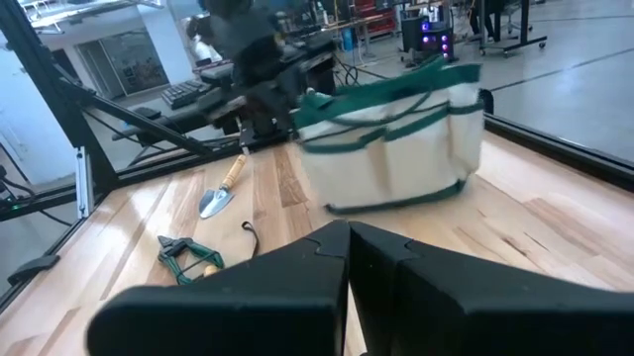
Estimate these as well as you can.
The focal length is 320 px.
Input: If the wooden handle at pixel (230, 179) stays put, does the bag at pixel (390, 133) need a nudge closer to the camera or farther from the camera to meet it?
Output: farther
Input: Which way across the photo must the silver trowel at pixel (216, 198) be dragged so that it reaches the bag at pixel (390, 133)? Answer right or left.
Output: right
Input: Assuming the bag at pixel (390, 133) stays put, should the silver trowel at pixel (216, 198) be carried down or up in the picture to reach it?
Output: up
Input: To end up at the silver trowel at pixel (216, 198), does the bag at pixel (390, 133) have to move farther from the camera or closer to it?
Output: farther
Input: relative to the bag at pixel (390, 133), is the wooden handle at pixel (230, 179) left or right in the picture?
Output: left
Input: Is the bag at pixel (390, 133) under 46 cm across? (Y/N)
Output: Y
